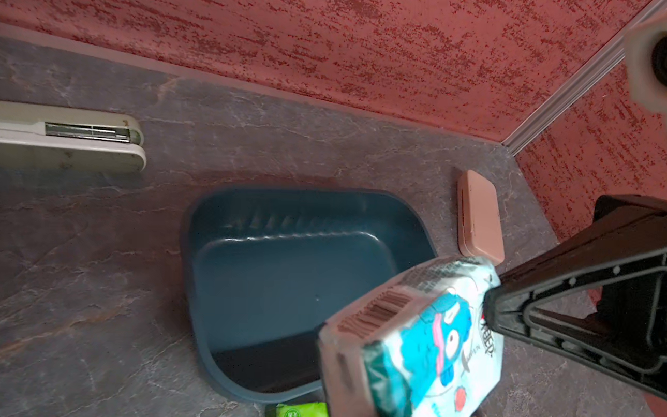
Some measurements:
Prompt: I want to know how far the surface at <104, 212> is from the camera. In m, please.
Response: 0.318 m

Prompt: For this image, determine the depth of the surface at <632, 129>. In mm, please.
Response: 606 mm

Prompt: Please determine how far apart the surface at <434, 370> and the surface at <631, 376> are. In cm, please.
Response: 8.8 cm

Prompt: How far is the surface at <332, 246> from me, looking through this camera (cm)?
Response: 39.5 cm

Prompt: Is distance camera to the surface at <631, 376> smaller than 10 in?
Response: yes

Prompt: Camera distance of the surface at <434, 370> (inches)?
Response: 3.8 in

